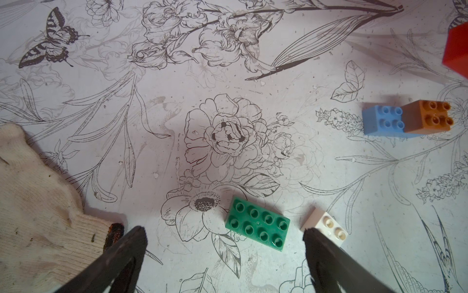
If this photo were mirrored top-to-bottom, would the green brick at column 264, row 226 appear on the right or left of the blue brick at column 382, row 121?
Answer: left
Suppose the arm on whichever side of the frame is closer handles the white square brick at column 320, row 221. Is that the left-side arm?
Answer: no
After a 90-degree counterclockwise rotation of the image, is the green brick at column 264, row 226 positioned below or above the blue brick at column 382, row 121?
Answer: below
After turning this image 90 degrees to the left, is the white square brick at column 320, row 221 in the bottom or top half?
Answer: top
